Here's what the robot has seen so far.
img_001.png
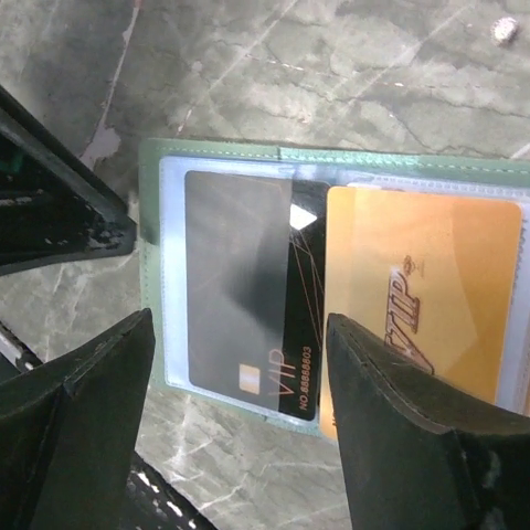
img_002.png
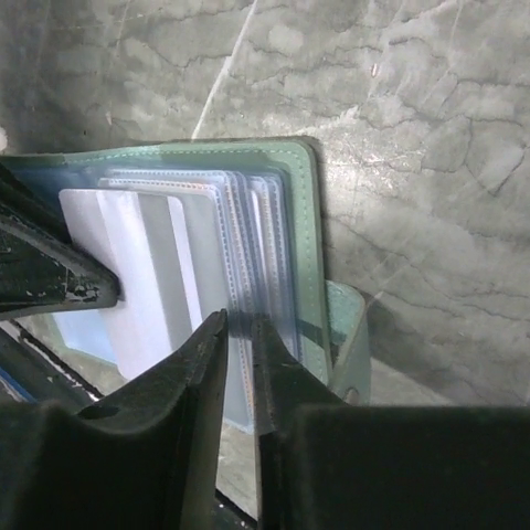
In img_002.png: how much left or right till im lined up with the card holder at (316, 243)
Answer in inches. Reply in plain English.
Lining my fingers up with the card holder at (316, 243) takes a sideways move of 0.9 inches to the right.
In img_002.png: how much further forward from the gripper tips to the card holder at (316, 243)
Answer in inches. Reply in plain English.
In the gripper's forward direction, the gap from the tips to the card holder at (316, 243) measures 0.4 inches.
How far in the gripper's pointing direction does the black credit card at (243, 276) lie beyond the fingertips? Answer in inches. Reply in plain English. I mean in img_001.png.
The along-axis distance from the fingertips to the black credit card at (243, 276) works out to 1.2 inches.
